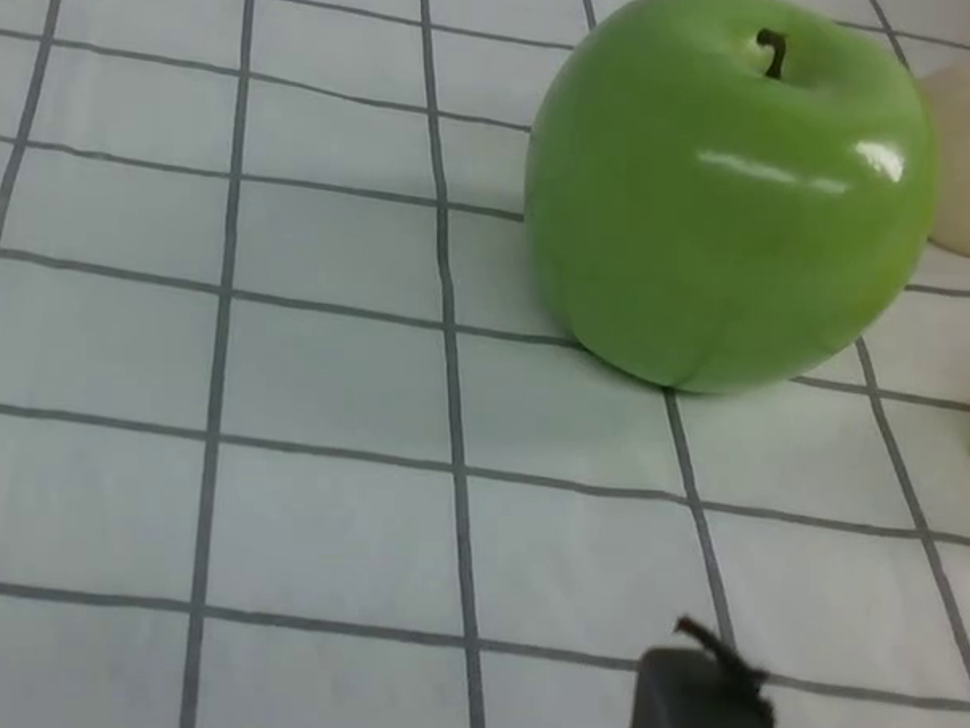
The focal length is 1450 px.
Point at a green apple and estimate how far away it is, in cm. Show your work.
Location: (731, 147)
Opposite edges: (540, 112), (908, 276)
Span in the image = √((908 − 540)² + (276 − 112)²) = 403 px
Actual span ≈ 7.5 cm
Distance = focal length × actual span ÷ span in the image = 1450 × 7.5 ÷ 403 = 27.0 cm
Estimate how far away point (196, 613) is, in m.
0.237
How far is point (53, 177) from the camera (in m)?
0.305
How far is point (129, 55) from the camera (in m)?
0.341
